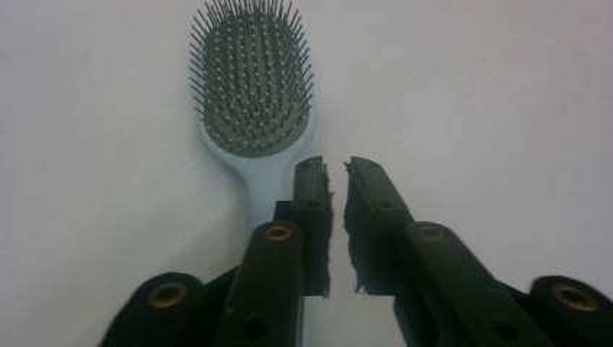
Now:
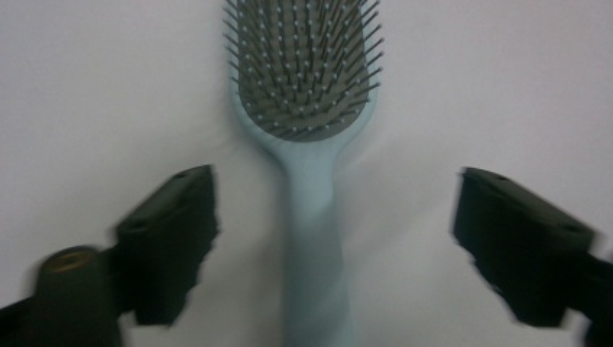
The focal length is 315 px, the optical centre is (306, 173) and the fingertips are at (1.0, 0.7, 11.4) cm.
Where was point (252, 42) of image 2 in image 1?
[211, 81]
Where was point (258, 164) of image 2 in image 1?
[223, 183]
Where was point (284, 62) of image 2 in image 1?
[236, 94]
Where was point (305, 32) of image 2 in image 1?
[252, 71]
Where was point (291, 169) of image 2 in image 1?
[248, 181]
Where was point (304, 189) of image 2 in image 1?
[259, 196]
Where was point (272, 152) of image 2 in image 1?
[233, 169]
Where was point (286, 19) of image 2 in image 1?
[237, 63]
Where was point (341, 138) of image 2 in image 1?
[289, 152]
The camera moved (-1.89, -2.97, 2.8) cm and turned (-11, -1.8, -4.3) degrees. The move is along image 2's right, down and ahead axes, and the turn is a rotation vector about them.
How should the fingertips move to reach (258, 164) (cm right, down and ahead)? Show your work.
Same point in image 1: (223, 183)
Lens distortion: small
Corrected for the turn = (223, 183) rotated by (11, 1.8, 4.3) degrees = (234, 116)
Parallax in y = 116 - 164 = -48 px
Pixels from centre = 116 - 173 = -57 px
Depth = (focal length * move down - pixels from centre * move ahead) / parallax = (315 * (-2.97) - (-57) * 2.8) / (-48) = (-935.55 - (-159.6)) / (-48) = -775.95 / (-48) = 16.2 cm
Right of the camera = (x - centre x) * depth / focal length = (258 - 306) * 16.2 / 315 = -2.5 cm
Down from the camera = (y - centre y) * depth / focal length = (164 - 173) * 16.2 / 315 = -0.5 cm
Offset = (right, down, depth) - fingertips = (-2.5, -0.5, 16.2) - (1.0, 0.7, 11.4) = (-3.5, -1.2, 4.8) cm
Is that point where the fingertips would close? no
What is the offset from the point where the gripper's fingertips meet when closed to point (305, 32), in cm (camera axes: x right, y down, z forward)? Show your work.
Same point in image 1: (252, 71)
Lens distortion: small
Corrected for the turn = (252, 71) rotated by (11, 1.8, 4.3) degrees = (269, -4)
Parallax in x = 269 - 305 = -36 px
Pixels from centre = 269 - 306 = -37 px
Depth = (focal length * move right - pixels from centre * move ahead) / parallax = (315 * (-1.89) - (-37) * 2.8) / (-36) = (-595.35 - (-103.6)) / (-36) = -491.75 / (-36) = 13.7 cm
Right of the camera = (x - centre x) * depth / focal length = (305 - 306) * 13.7 / 315 = 0.0 cm
Down from the camera = (y - centre y) * depth / focal length = (32 - 173) * 13.7 / 315 = -6.1 cm
Offset = (right, down, depth) - fingertips = (0.0, -6.1, 13.7) - (1.0, 0.7, 11.4) = (-1.0, -6.8, 2.3) cm
Is that point where the fingertips would close? no
